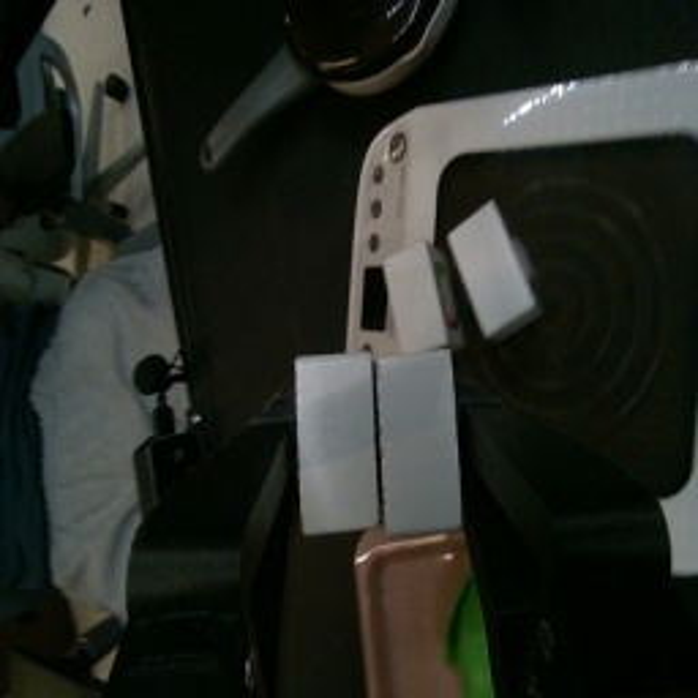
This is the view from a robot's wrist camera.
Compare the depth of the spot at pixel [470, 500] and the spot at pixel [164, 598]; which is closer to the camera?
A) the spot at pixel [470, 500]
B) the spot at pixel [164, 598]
B
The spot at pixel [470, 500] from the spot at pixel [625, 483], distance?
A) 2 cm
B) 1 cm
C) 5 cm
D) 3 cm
C
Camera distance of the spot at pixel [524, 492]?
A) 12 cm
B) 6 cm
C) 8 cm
C
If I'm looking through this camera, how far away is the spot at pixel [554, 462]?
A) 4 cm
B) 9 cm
B
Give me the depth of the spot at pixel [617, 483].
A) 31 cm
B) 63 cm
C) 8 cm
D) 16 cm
C
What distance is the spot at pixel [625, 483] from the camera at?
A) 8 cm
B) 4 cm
A
